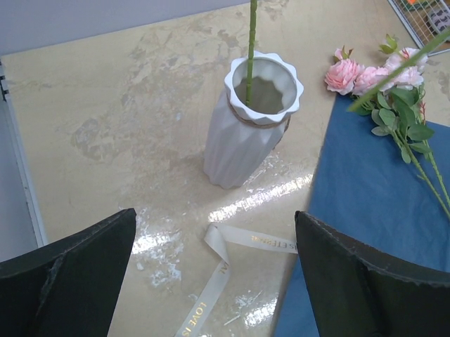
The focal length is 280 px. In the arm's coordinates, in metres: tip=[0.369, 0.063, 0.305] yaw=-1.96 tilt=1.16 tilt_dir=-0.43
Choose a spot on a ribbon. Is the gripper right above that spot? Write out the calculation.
Ribbon: at (219, 234)
Going straight down, the gripper lands at: (202, 245)
Gap right in the picture ≈ 0.024 m
Gap up in the picture ≈ 0.014 m
Picture right, in the arm's axes = (cos(yaw), sin(yaw)) = (cos(-1.96), sin(-1.96)) = (-0.379, -0.925)
Picture up, in the arm's axes = (-sin(yaw), cos(yaw)) = (0.925, -0.379)
Move = gap right × picture right + gap up × picture up = 0.024 × (-0.379, -0.925) + 0.014 × (0.925, -0.379) = (0.004, -0.028) m
Goal = tip + move = (0.369, 0.063) + (0.004, -0.028) = (0.373, 0.035) m
Length of the move = √(0.004² + (-0.028)²) = 0.028 m
Lined up (within 0.02 m)? 0.028 ≥ 0.02, so no
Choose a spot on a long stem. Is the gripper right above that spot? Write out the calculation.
Long stem: at (249, 88)
Going straight down, the gripper lands at: (202, 245)
Gap right in the picture ≈ 0.036 m
Gap up in the picture ≈ 0.138 m
Picture right, in the arm's axes = (cos(yaw), sin(yaw)) = (cos(-1.96), sin(-1.96)) = (-0.379, -0.925)
Picture up, in the arm's axes = (-sin(yaw), cos(yaw)) = (0.925, -0.379)
Move = gap right × picture right + gap up × picture up = 0.036 × (-0.379, -0.925) + 0.138 × (0.925, -0.379) = (0.114, -0.086) m
Goal = tip + move = (0.369, 0.063) + (0.114, -0.086) = (0.483, -0.023) m
Length of the move = √(0.114² + (-0.086)²) = 0.143 m
Lined up (within 0.02 m)? 0.143 ≥ 0.02, so no
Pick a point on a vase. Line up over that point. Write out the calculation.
Vase: at (244, 133)
Going straight down, the gripper lands at: (202, 245)
Gap right in the picture ≈ 0.032 m
Gap up in the picture ≈ 0.092 m
Picture right, in the arm's axes = (cos(yaw), sin(yaw)) = (cos(-1.96), sin(-1.96)) = (-0.379, -0.925)
Picture up, in the arm's axes = (-sin(yaw), cos(yaw)) = (0.925, -0.379)
Move = gap right × picture right + gap up × picture up = 0.032 × (-0.379, -0.925) + 0.092 × (0.925, -0.379) = (0.073, -0.064) m
Goal = tip + move = (0.369, 0.063) + (0.073, -0.064) = (0.442, -0.001) m
Length of the move = √(0.073² + (-0.064)²) = 0.097 m
Lined up already (within 0.02 m)? 0.097 ≥ 0.02, so no
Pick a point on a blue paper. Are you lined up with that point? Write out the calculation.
Blue paper: at (370, 196)
Going straight down, the gripper lands at: (202, 245)
Gap right in the picture ≈ 0.296 m
Gap up in the picture ≈ 0.086 m
Picture right, in the arm's axes = (cos(yaw), sin(yaw)) = (cos(-1.96), sin(-1.96)) = (-0.379, -0.925)
Picture up, in the arm's axes = (-sin(yaw), cos(yaw)) = (0.925, -0.379)
Move = gap right × picture right + gap up × picture up = 0.296 × (-0.379, -0.925) + 0.086 × (0.925, -0.379) = (-0.033, -0.306) m
Goal = tip + move = (0.369, 0.063) + (-0.033, -0.306) = (0.336, -0.243) m
Length of the move = √((-0.033)² + (-0.306)²) = 0.308 m
Lined up (within 0.02 m)? 0.308 ≥ 0.02, so no
